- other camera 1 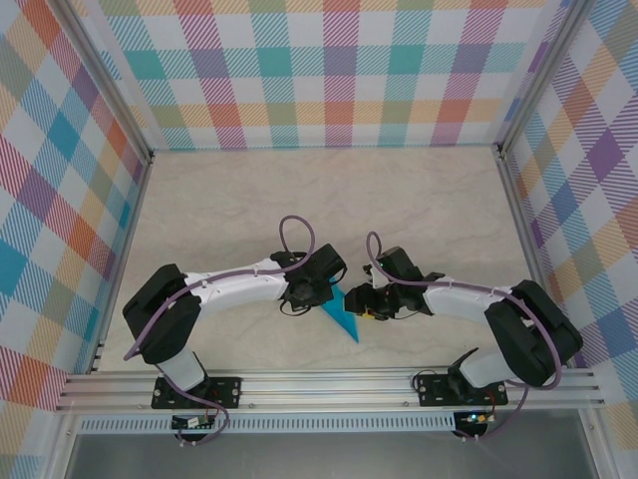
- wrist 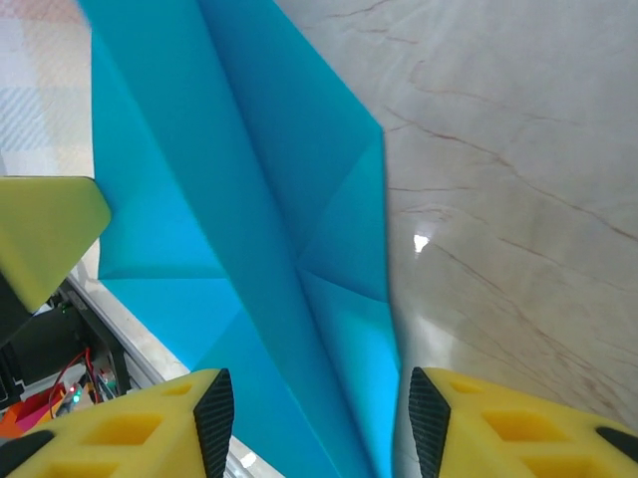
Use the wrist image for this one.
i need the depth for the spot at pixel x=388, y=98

~0.089m

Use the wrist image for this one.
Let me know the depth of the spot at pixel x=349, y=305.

~0.115m

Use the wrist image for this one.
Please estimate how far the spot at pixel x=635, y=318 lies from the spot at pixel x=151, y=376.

~0.306m

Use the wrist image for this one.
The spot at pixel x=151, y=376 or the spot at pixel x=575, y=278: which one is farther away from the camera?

the spot at pixel x=151, y=376

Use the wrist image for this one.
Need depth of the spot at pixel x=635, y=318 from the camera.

~0.067m

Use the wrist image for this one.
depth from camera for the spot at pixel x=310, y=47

~0.099m

